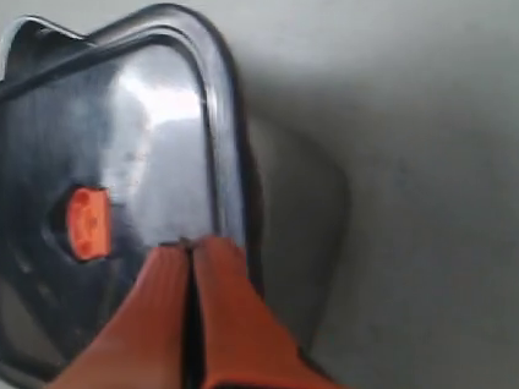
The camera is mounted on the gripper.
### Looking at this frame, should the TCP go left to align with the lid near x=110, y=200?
yes

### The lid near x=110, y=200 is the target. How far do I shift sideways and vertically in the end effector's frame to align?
left 3.2 cm, then down 4.2 cm

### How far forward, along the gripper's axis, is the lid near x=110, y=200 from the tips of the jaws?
about 11.7 cm

